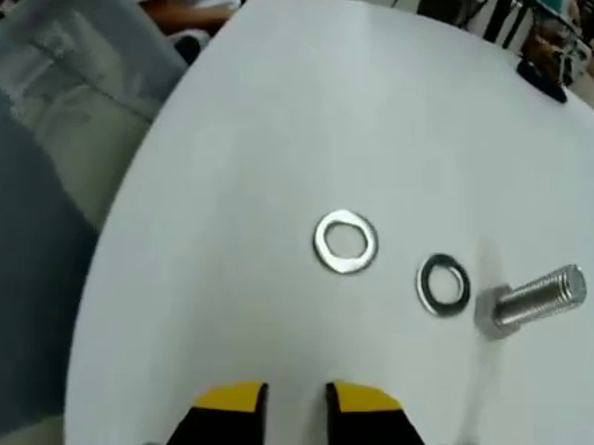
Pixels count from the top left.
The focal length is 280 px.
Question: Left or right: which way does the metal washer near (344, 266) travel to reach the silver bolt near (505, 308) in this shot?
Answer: right

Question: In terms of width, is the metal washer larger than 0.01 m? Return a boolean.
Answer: True

